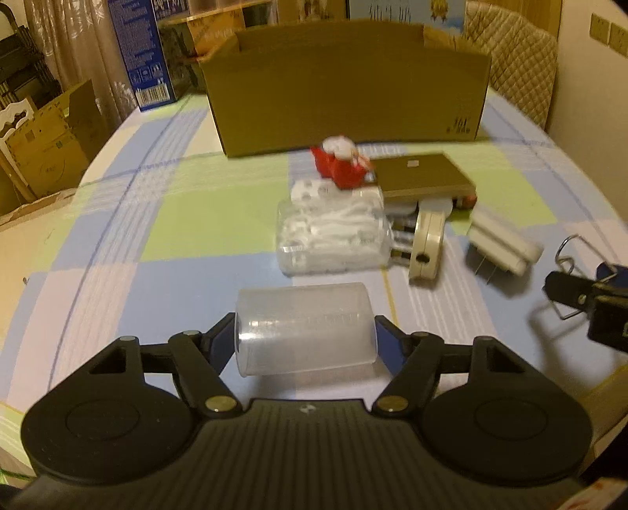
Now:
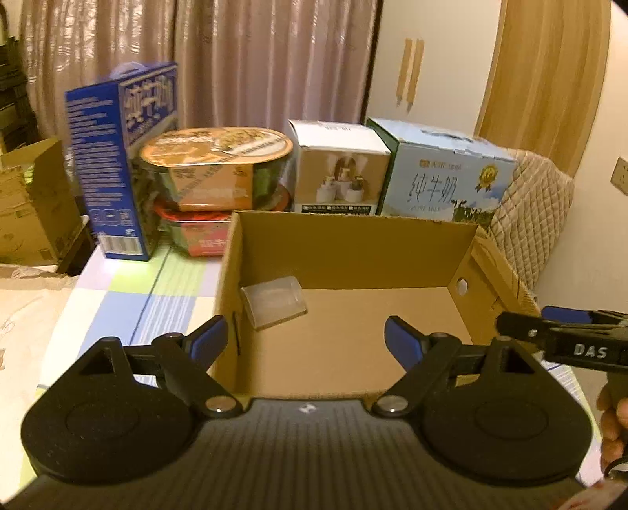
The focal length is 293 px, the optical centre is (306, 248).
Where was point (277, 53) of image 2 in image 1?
out of view
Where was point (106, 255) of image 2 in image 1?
[141, 110]
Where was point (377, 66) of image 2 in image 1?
out of view
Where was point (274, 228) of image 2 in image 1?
[261, 38]
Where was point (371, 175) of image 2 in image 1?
[333, 9]
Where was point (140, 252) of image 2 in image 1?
[169, 97]
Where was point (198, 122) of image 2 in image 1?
hidden
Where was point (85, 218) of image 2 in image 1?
hidden
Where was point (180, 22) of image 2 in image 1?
out of view
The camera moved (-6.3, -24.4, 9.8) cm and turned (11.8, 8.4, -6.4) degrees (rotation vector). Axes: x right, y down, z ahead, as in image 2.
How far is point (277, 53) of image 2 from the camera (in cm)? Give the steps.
In image 1: out of view, so can't triangulate
Depth ≈ 104.4 cm
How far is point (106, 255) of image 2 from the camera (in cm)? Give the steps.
In image 1: (141, 110)
Lens distortion: too large to triangulate
Depth ≈ 39.9 cm
